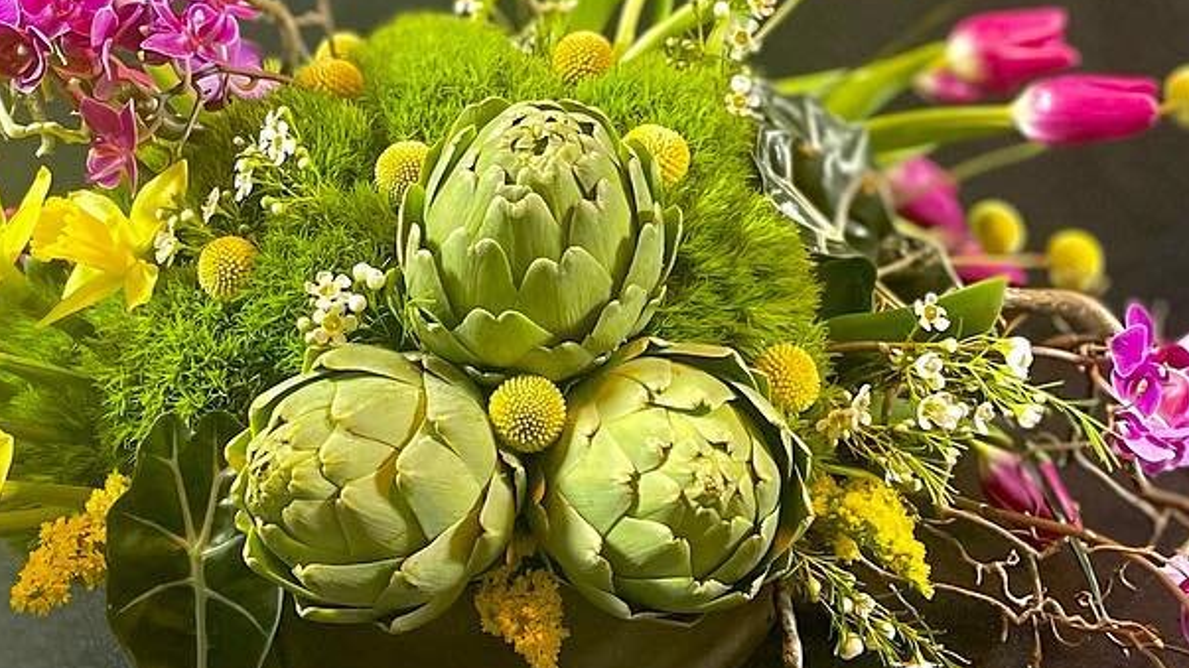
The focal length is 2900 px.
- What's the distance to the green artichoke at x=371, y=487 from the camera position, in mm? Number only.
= 920
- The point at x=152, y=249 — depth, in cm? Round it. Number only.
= 102
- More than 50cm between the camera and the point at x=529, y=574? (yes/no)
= yes
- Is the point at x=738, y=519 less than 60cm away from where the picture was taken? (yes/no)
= no
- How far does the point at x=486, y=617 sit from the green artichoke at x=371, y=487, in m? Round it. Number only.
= 0.09
